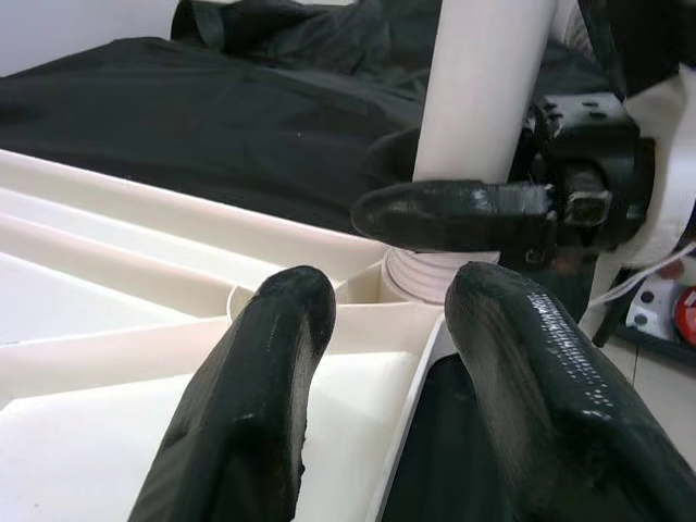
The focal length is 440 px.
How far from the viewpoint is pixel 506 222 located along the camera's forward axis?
154 mm

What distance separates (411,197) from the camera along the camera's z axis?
0.16 metres

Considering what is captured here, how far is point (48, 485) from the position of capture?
0.16 metres

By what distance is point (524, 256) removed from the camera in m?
0.17

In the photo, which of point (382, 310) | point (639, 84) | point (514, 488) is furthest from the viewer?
point (382, 310)

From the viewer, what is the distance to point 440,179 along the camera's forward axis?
0.555 ft

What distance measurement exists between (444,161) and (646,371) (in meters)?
0.94

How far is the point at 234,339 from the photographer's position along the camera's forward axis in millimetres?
68

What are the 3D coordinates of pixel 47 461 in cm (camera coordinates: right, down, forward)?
(-11.4, 7.7, 16.9)

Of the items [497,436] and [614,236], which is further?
[614,236]

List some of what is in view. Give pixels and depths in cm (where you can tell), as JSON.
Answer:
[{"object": "leg", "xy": [479, 87]}, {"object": "threaded collar", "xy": [436, 271], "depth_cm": 18.3}]

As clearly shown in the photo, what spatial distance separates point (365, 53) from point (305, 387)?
62.1 cm

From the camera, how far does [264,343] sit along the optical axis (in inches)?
2.59

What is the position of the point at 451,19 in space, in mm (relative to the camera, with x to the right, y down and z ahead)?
(36, -82, 150)

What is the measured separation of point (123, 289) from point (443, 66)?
18.6 cm

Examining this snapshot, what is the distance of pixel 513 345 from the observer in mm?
67

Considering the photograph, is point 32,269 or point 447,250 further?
point 32,269

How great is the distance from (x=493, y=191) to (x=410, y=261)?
0.165 ft
